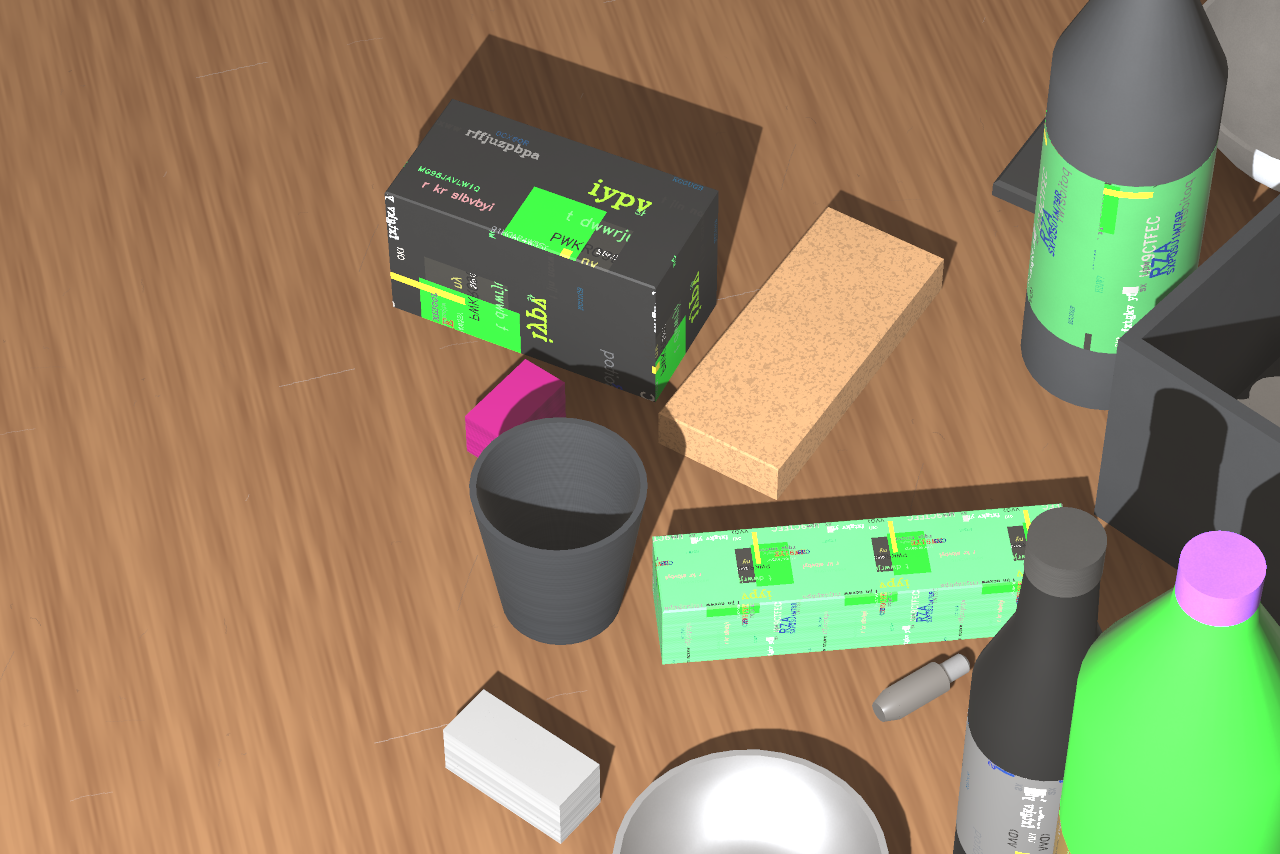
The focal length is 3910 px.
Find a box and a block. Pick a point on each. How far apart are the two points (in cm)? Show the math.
Box: at (553, 248), depth ≈ 176.4 cm
Block: at (514, 405), depth ≈ 177.7 cm
Offset across the image ≈ 7.3 cm
Depth offset = 177.7 - 176.4 = 1.3 cm
Straight-line distance = √(offset across the image² + depth offset²) = √(7.3² + 1.3²) = 7.4 cm
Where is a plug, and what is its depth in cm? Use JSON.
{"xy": [919, 688], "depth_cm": 168.8}
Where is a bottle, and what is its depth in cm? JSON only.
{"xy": [1030, 692], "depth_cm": 150.6}
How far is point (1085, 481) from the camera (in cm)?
177.9
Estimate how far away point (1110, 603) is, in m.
1.74
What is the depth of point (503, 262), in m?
1.78
